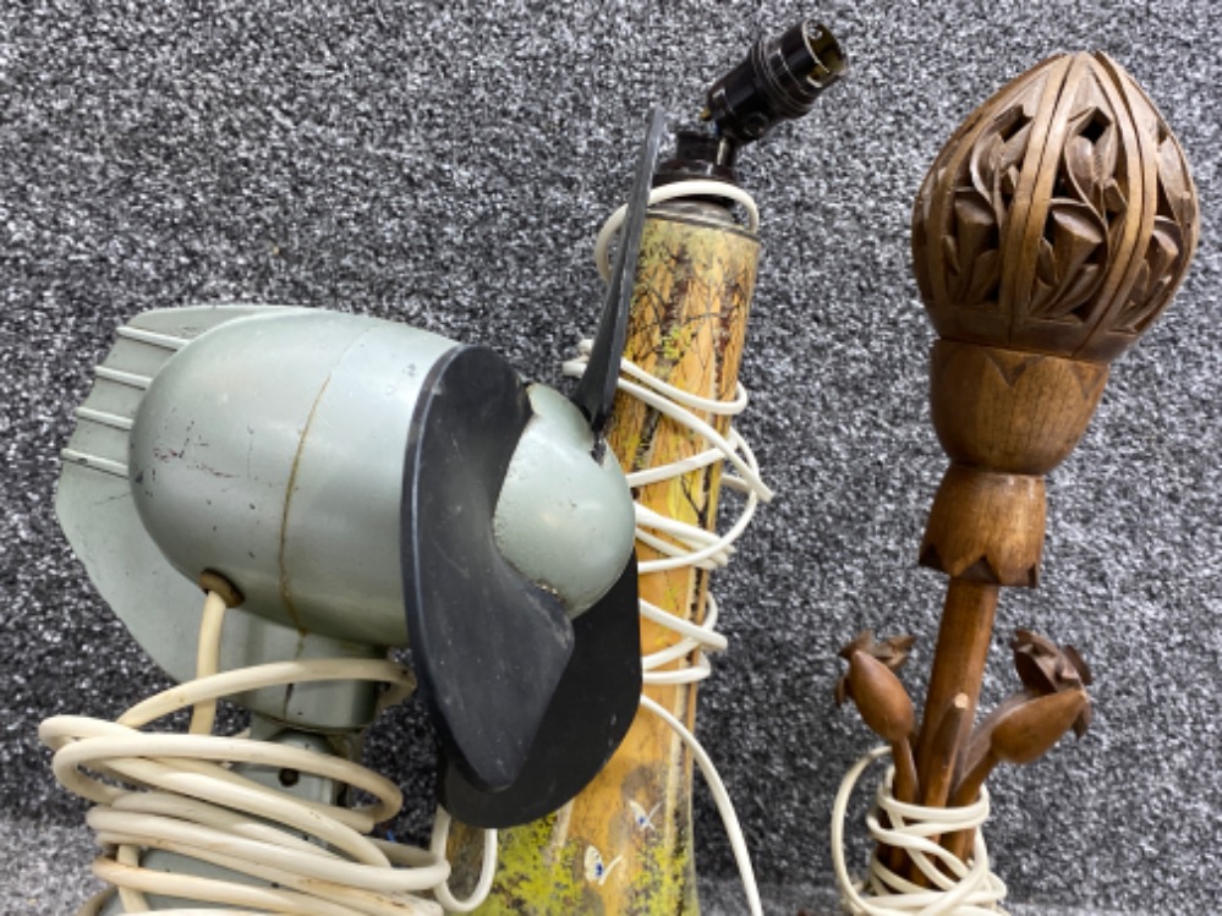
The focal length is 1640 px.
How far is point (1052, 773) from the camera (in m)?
0.89
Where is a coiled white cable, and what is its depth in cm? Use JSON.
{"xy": [918, 849], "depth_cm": 68.4}
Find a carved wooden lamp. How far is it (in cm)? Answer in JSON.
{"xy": [1031, 335], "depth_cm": 65.6}
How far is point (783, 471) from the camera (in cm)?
86.5
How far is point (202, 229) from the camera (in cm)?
80.6
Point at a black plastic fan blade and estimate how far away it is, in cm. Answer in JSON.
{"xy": [470, 577], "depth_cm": 52.8}
